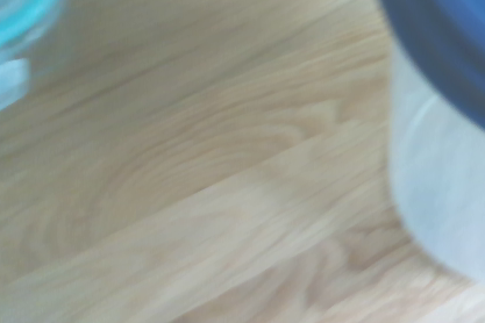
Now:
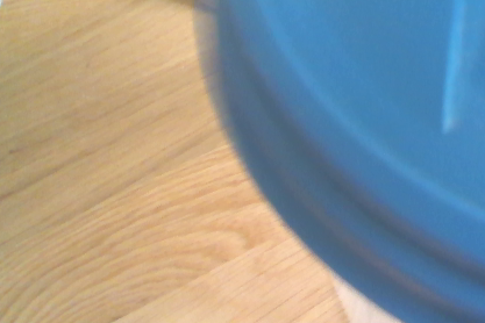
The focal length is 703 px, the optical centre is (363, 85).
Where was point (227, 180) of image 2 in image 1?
[288, 84]
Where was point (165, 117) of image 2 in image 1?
[236, 31]
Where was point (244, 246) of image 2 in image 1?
[303, 137]
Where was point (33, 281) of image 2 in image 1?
[132, 158]
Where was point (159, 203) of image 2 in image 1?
[233, 101]
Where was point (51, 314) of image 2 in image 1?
[148, 184]
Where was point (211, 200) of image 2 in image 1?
[275, 100]
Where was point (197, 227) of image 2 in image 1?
[264, 120]
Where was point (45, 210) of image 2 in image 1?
[140, 103]
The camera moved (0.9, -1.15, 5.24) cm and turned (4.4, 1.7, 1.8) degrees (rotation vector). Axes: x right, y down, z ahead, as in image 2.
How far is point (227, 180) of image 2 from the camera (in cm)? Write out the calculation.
In image 1: (288, 84)
Lens distortion: small
With the camera's turn undone = (288, 84) rotated by (-4.4, -1.7, -1.8) degrees = (267, 141)
Parallax in x = 267 - 227 = 40 px
Pixels from centre = 267 - 363 = -96 px
Depth = (focal length * move right - pixels from centre * move ahead) / parallax = (703 * 0.9 - (-96) * 5.24) / 40 = (632.7 - (-503.04)) / 40 = 1135.74 / 40 = 28.4 cm
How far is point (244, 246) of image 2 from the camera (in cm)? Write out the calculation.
In image 1: (303, 137)
Lens distortion: small
With the camera's turn undone = (303, 137) rotated by (-4.4, -1.7, -1.8) degrees = (284, 194)
Parallax in y = 194 - 246 = -52 px
Pixels from centre = 194 - 85 = 109 px
Depth = (focal length * move down - pixels from centre * move ahead) / parallax = (703 * (-1.15) - 109 * 5.24) / (-52) = (-808.45 - 571.16) / (-52) = -1379.61 / (-52) = 26.5 cm
